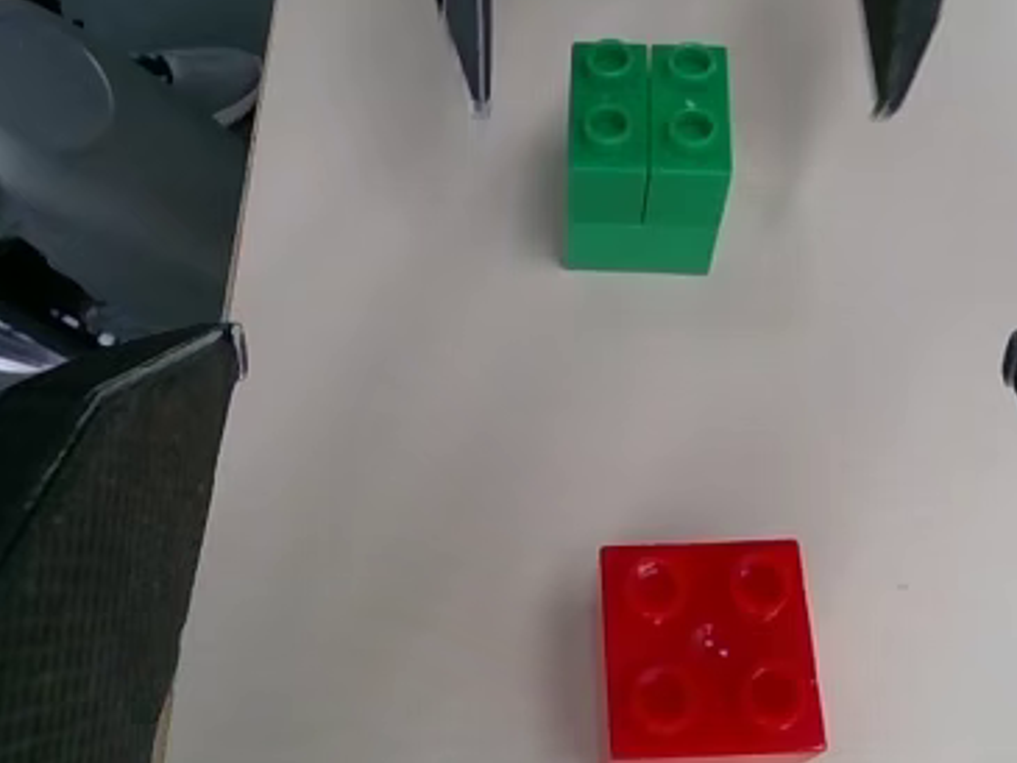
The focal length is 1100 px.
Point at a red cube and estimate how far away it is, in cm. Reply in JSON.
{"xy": [706, 650], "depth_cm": 16.0}
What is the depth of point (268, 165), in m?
0.245
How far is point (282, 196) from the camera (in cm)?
24.1
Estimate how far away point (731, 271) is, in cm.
23.4
